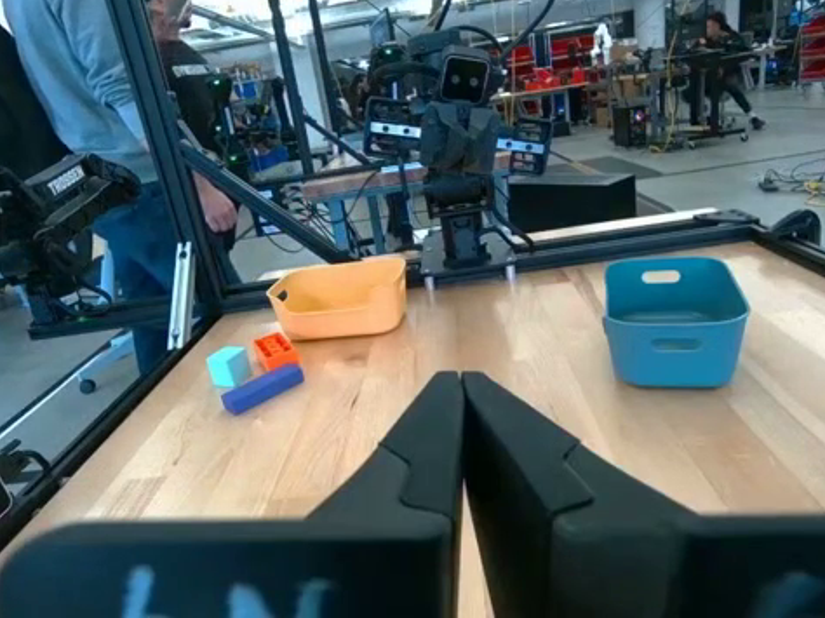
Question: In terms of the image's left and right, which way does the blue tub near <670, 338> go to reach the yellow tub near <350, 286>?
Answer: Left.

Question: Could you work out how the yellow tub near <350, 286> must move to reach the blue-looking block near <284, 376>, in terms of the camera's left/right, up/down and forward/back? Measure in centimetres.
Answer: Left 4.6 cm / down 9.0 cm / back 15.6 cm.

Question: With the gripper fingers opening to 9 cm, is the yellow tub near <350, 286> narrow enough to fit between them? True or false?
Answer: False.

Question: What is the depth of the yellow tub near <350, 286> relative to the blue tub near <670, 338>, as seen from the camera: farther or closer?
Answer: Farther.

